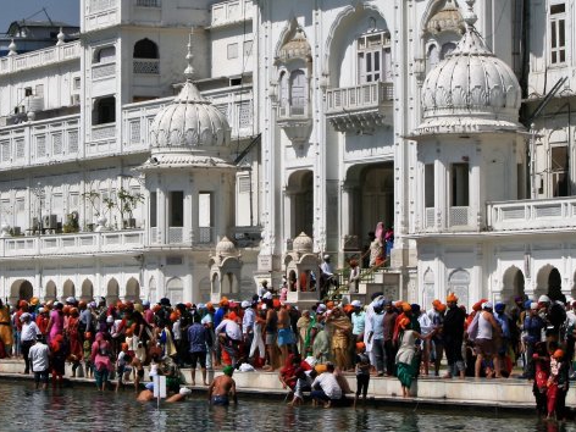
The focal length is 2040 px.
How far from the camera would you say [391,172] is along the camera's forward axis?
65.8 metres

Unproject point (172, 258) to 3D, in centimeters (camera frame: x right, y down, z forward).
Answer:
(-381, 139, 6728)

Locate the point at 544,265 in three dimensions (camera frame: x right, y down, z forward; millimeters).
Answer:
(6779, 1304, 53804)

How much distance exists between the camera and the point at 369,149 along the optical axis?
63.4 meters

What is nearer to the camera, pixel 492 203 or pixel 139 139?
pixel 492 203

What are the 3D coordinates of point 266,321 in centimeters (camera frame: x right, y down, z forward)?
(-50, 249, 4809)

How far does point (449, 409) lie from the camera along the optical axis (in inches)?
1653

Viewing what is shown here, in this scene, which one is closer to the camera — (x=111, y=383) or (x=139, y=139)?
(x=111, y=383)

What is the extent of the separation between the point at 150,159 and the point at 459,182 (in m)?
14.5

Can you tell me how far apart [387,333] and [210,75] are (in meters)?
35.7

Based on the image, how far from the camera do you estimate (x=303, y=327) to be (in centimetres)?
4822

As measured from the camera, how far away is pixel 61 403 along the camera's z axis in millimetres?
47211

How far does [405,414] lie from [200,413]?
4581 millimetres

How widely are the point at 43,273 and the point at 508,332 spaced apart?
36.3 metres

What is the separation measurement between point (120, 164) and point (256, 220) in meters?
9.97

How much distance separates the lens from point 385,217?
65589 millimetres

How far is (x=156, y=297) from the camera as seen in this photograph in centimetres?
6834

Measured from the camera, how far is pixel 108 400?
4741 cm

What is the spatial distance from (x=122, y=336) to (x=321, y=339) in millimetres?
6770

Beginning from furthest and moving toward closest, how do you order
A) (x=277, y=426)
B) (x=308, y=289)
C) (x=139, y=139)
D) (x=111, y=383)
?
(x=139, y=139), (x=308, y=289), (x=111, y=383), (x=277, y=426)

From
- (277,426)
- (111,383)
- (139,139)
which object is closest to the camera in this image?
(277,426)

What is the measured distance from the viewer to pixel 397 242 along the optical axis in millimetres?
60027
